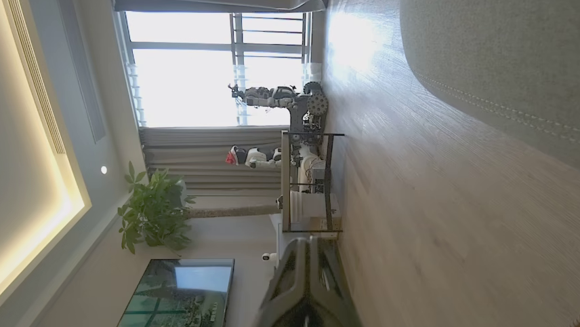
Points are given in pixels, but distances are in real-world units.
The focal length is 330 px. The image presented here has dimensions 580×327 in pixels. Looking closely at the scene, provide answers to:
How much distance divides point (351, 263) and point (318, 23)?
242.9 cm

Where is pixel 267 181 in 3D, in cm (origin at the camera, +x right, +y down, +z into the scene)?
(-25.8, 21.8, 398.3)

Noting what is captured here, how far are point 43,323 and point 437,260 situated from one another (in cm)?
310.7

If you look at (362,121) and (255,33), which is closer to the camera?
(362,121)

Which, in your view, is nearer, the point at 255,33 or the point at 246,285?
the point at 246,285

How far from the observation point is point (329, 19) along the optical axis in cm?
304.2

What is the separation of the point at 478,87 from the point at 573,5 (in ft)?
0.400

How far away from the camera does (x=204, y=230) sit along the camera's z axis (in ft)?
11.047

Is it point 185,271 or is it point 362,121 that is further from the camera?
point 185,271

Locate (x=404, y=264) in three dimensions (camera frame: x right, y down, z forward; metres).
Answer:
(0.445, 0.391, 1.263)

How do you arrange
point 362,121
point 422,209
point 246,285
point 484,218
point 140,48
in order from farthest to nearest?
point 140,48 > point 246,285 > point 362,121 > point 422,209 > point 484,218

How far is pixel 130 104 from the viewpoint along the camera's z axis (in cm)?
403.5

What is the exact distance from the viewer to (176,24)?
3.868m

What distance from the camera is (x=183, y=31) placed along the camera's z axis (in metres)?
3.887

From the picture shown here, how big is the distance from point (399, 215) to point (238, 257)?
1962 mm

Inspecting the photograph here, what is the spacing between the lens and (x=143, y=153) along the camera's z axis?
4.126 m

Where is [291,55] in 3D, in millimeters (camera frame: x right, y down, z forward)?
(14, -1172, 3827)

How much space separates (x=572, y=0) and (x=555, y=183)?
0.478 meters

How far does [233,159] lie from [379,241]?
235.9 centimetres

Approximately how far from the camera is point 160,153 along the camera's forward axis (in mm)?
4050

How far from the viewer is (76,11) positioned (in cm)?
372.7

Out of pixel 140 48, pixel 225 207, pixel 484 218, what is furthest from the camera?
pixel 140 48

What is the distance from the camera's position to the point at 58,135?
3.312 m
